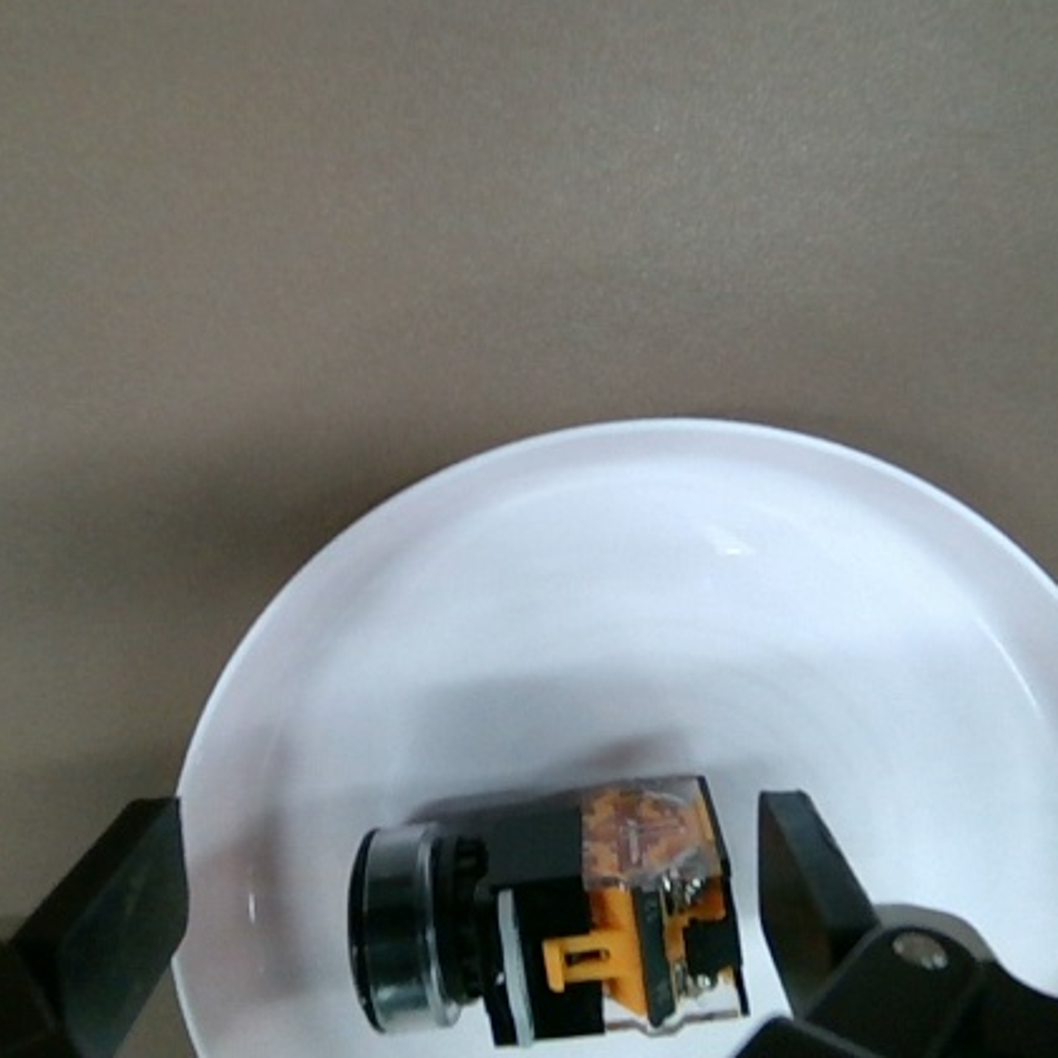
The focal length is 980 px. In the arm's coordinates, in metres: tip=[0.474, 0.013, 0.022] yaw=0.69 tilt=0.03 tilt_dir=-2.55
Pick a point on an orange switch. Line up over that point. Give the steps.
Orange switch: pixel (565, 910)
Spot straight below the gripper: (482, 742)
Offset right in the image ~ 0.016 m
Offset up in the image ~ -0.020 m
Image right, in the arm's axes = (cos(yaw), sin(yaw)) = (cos(0.69), sin(0.69)) = (0.771, 0.637)
Image up, in the arm's axes = (-sin(yaw), cos(yaw)) = (-0.637, 0.771)
Move = offset right * image right + offset up * image up = 0.016 * (0.771, 0.637) + (-0.020) * (-0.637, 0.771) = (0.025, -0.005) m
Goal = tip + move = (0.474, 0.013) + (0.025, -0.005) = (0.499, 0.008) m
Distance to move = sqrt(0.025**2 + (-0.005)**2) = 0.025 m
Lined up already (within 0.02 m)? 0.025 >= 0.02, so no
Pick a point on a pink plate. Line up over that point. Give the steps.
Pink plate: pixel (905, 603)
Spot straight below the gripper: (482, 742)
Offset right in the image ~ 0.081 m
Offset up in the image ~ 0.028 m
Image right, in the arm's axes = (cos(yaw), sin(yaw)) = (cos(0.69), sin(0.69)) = (0.771, 0.637)
Image up, in the arm's axes = (-sin(yaw), cos(yaw)) = (-0.637, 0.771)
Move = offset right * image right + offset up * image up = 0.081 * (0.771, 0.637) + 0.028 * (-0.637, 0.771) = (0.045, 0.073) m
Goal = tip + move = (0.474, 0.013) + (0.045, 0.073) = (0.519, 0.086) m
Distance to move = sqrt(0.045**2 + 0.073**2) = 0.086 m
Lined up already (within 0.02 m)? 0.086 >= 0.02, so no
